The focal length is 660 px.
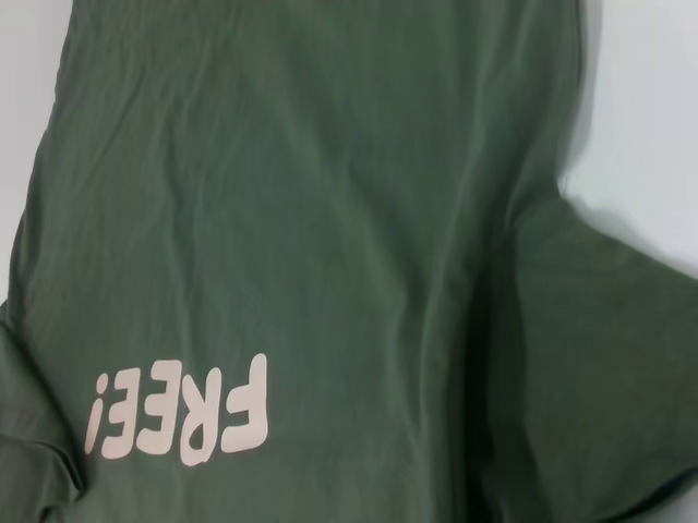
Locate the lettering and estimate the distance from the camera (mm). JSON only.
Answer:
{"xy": [167, 420], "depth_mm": 379}

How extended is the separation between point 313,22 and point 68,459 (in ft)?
1.03

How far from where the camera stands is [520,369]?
240mm

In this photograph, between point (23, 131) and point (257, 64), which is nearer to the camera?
point (257, 64)

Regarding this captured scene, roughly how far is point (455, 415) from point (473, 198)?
0.286 ft

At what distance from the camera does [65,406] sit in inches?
18.13

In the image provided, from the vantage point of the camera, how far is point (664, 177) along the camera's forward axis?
0.23 metres

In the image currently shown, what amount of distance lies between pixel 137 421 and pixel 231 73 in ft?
0.74

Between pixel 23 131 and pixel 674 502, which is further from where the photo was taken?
pixel 23 131

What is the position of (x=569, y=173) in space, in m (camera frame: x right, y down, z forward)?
(0.081, -0.034, 0.251)

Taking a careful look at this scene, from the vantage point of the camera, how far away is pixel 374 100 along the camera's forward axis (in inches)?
13.02

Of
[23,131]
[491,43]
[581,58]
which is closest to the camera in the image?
[581,58]

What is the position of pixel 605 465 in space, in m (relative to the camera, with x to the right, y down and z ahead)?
(0.080, 0.065, 0.214)

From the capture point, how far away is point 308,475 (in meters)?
0.30

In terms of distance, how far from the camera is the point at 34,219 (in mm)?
575

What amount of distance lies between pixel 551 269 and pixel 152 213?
0.30 meters

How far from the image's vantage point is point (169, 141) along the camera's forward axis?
0.46 meters

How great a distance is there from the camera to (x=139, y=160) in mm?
484
